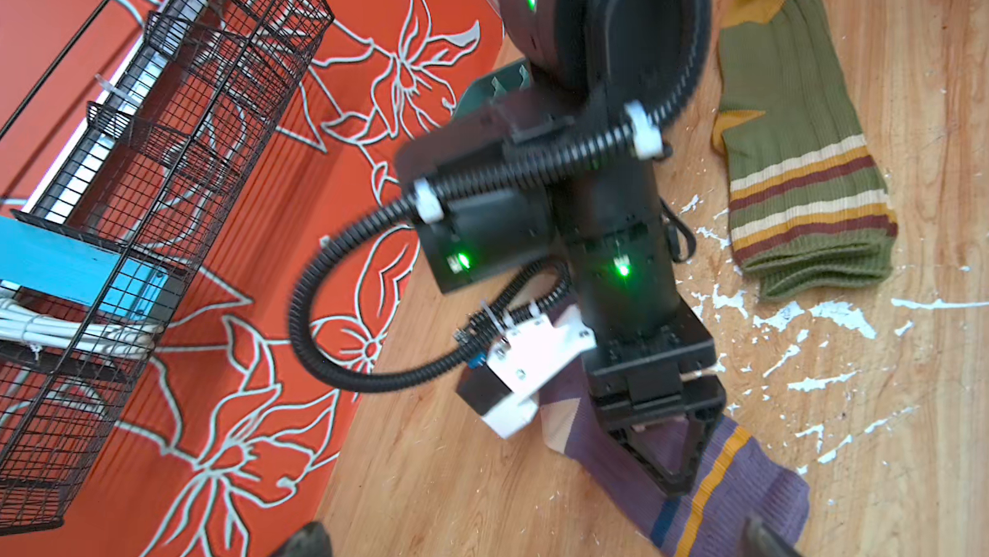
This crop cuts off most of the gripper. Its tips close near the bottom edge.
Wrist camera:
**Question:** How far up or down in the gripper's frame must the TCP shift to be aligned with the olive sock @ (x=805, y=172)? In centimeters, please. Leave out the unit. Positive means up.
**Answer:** +3.0

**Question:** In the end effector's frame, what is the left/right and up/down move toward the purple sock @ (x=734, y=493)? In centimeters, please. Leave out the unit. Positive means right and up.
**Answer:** (+13.6, -13.6)

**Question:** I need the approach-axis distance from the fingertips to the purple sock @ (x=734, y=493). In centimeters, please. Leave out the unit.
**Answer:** 12.7

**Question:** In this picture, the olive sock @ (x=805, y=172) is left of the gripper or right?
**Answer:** right

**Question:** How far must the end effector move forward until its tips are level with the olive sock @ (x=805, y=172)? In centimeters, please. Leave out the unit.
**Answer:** 26.4

